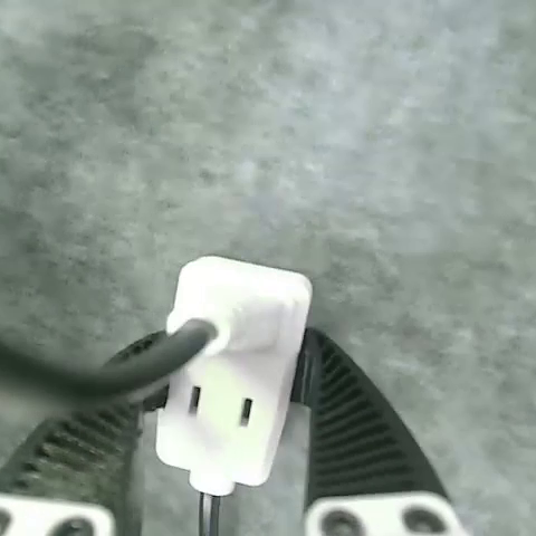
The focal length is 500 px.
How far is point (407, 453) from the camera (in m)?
0.09
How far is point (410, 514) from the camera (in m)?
0.07
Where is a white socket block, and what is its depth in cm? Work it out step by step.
Location: (238, 303)
Opposite edges: (202, 490), (248, 262)
Size in the image = √((248 − 202)² + (490 − 262)²) = 233 px
Real size ≈ 5.5 cm
Distance = focal length × real size ÷ size in the image = 500 × 5.5 ÷ 233 = 11.8 cm
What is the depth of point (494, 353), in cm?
12.7
